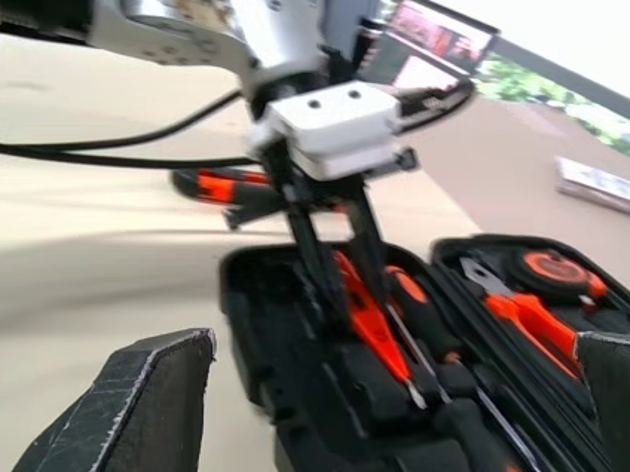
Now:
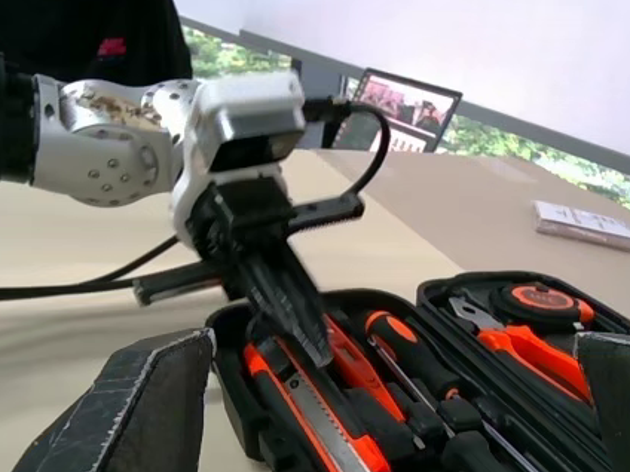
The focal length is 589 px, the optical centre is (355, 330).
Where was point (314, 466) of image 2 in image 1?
[312, 419]
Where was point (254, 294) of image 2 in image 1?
moved
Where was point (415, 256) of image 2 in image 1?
[430, 207]
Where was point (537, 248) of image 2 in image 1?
[555, 208]
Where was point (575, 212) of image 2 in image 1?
[599, 175]
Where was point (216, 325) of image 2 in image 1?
[227, 267]
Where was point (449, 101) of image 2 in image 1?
[486, 37]
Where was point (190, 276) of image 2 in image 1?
moved
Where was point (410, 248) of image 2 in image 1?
[428, 198]
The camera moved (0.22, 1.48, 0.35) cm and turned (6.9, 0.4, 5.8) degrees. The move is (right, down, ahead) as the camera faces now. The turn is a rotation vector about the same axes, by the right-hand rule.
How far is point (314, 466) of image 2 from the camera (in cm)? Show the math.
Same point in image 1: (312, 419)
Lens distortion: small
Corrected for the turn = (312, 419) rotated by (-6.9, -0.4, -5.8) degrees = (320, 497)
Parallax in y = 497 − 466 = 31 px
Pixels from centre = 497 − 330 = 167 px
Depth = (focal length × move down − pixels from centre × move ahead) / parallax = (589 × 1.48 − 167 × 0.35) / 31 = (871.72 − 58.45) / 31 = 813.27 / 31 = 26.2 cm
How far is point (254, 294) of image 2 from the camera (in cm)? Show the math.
Same point in image 1: it moved, so can't triangulate
Depth ≈ 28.7 cm
